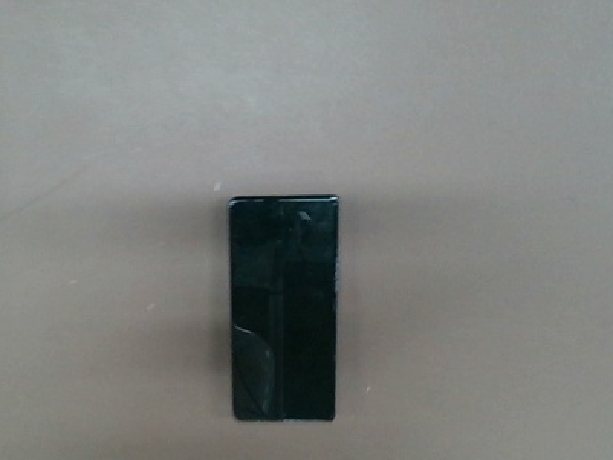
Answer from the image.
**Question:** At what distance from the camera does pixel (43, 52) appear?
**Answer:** Roughly 35.7 cm.

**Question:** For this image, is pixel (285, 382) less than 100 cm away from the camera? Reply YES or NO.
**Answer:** YES

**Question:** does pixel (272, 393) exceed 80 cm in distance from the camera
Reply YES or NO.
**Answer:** NO

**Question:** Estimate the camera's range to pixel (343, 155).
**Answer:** Roughly 38.8 cm from the viewpoint.

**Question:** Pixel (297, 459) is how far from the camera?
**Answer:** Close to 41.6 cm.

